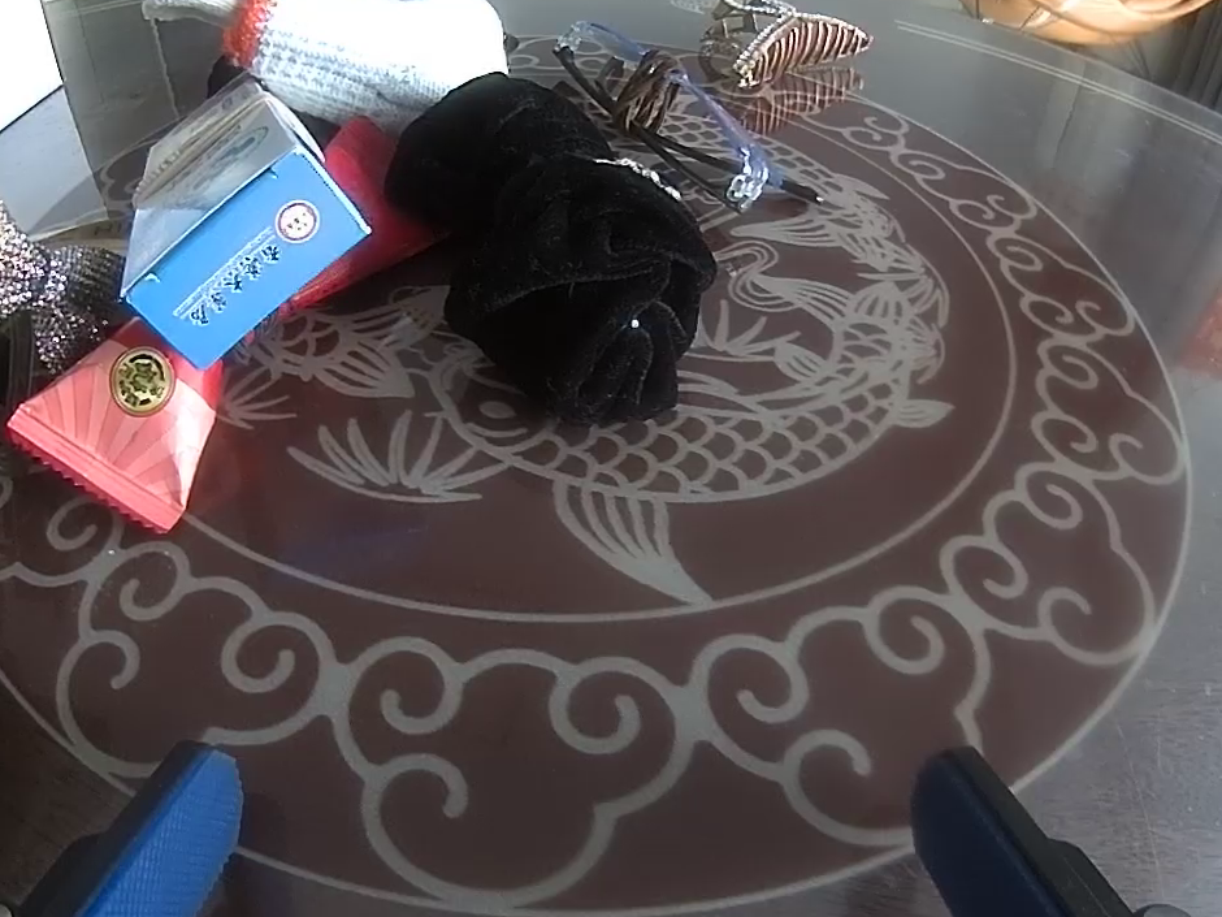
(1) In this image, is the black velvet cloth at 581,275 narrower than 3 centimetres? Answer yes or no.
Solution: no
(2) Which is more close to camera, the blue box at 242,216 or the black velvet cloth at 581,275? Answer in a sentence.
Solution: It looks like the blue box is nearer.
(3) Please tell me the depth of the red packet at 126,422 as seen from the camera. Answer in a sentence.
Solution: Its depth is about 14.2 centimetres.
